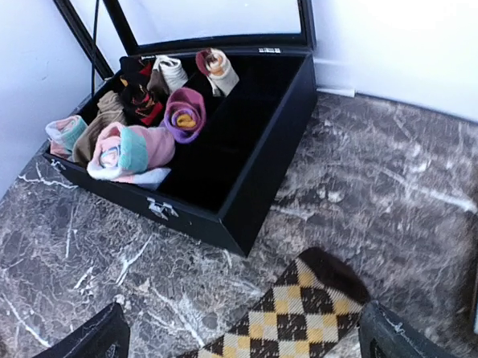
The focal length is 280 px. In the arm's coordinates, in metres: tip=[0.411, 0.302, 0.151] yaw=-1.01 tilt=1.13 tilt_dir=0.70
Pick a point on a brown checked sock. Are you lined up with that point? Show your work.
Brown checked sock: at (313, 303)
Spot straight below the gripper: (291, 345)
Error right in the image ~ 0.020 m
Error up in the image ~ 0.034 m
Image right, in the arm's axes = (cos(yaw), sin(yaw)) = (cos(-1.01), sin(-1.01)) = (0.532, -0.847)
Image up, in the arm's axes = (-sin(yaw), cos(yaw)) = (0.847, 0.532)
Move = error right * image right + error up * image up = 0.020 * (0.532, -0.847) + 0.034 * (0.847, 0.532) = (0.039, 0.001) m
Target = tip + move = (0.411, 0.302) + (0.039, 0.001) = (0.450, 0.303) m
Distance to move = sqrt(0.039**2 + 0.001**2) = 0.039 m
Lined up (within 0.02 m)? 0.039 >= 0.02, so no
